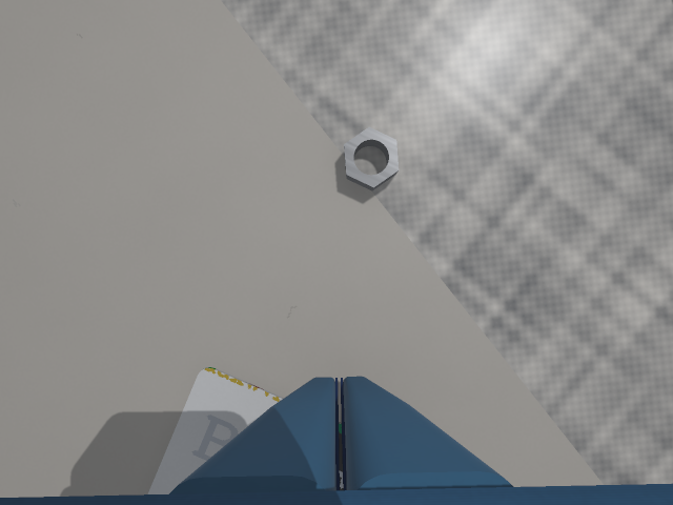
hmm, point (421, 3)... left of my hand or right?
Right.
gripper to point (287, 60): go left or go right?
Left.
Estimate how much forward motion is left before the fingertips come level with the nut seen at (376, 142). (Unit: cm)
Around 0.9 cm.
